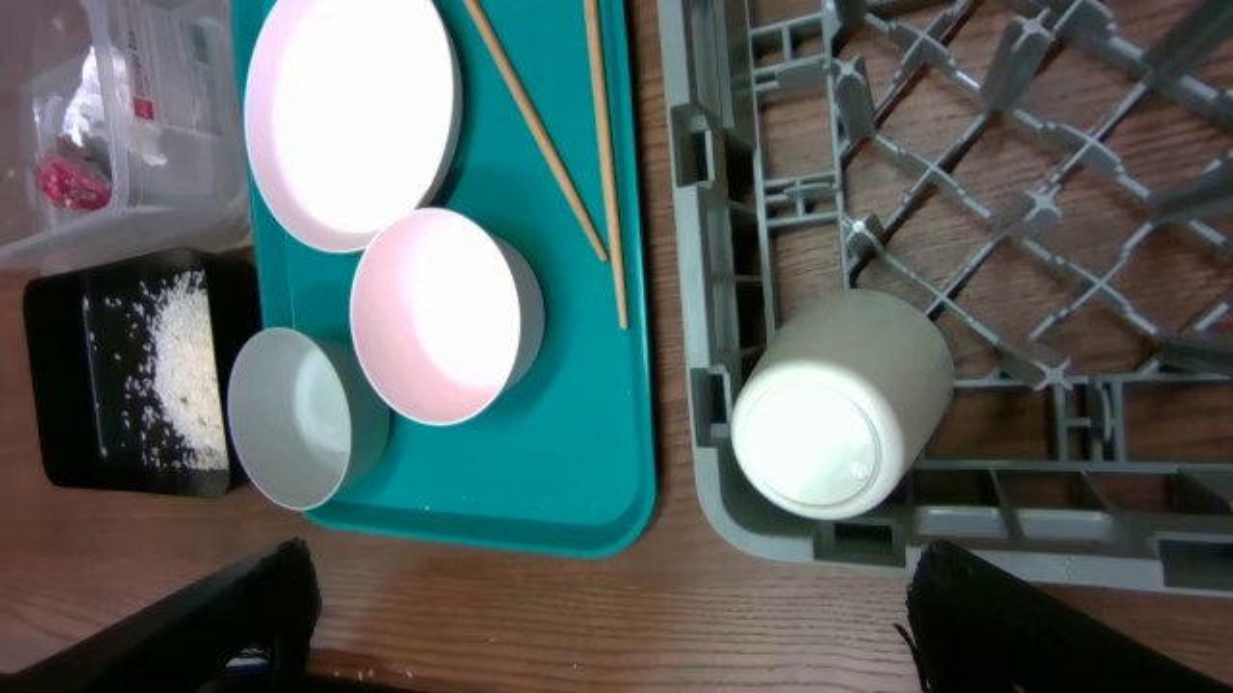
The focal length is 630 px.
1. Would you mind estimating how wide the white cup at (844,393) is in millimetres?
Around 57 mm
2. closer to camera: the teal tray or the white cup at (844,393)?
The white cup
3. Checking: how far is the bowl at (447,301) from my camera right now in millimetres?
Around 386 mm
